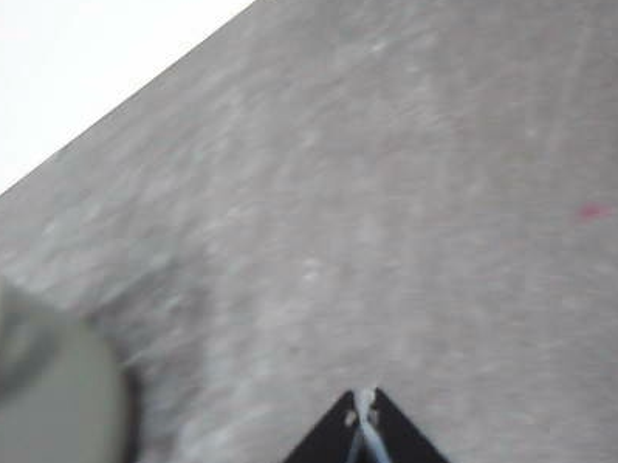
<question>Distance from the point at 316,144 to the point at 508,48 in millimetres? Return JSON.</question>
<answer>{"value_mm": 141}</answer>
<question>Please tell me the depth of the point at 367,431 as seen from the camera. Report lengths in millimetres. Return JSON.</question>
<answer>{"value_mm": 108}</answer>
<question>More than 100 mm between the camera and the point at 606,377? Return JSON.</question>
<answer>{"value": true}</answer>
